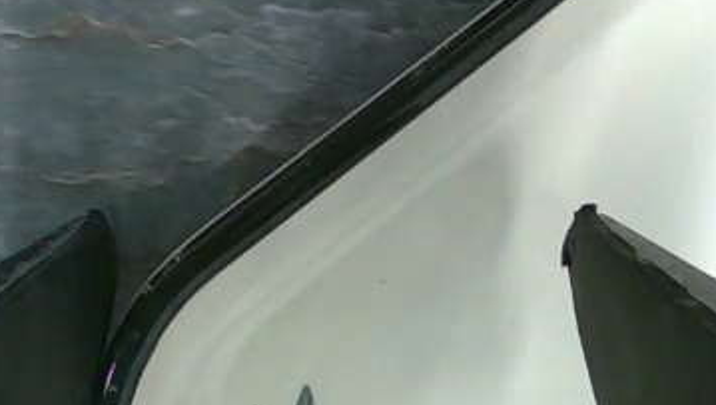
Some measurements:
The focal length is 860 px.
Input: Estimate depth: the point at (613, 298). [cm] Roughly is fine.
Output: 13 centimetres
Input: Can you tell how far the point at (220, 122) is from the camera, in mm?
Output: 158 millimetres
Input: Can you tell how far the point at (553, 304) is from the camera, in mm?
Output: 179 millimetres
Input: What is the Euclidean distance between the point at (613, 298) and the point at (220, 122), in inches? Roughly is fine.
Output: 3 inches
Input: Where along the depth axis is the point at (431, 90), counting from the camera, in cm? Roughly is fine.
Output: 16 centimetres
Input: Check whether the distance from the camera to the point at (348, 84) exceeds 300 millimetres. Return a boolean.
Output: False
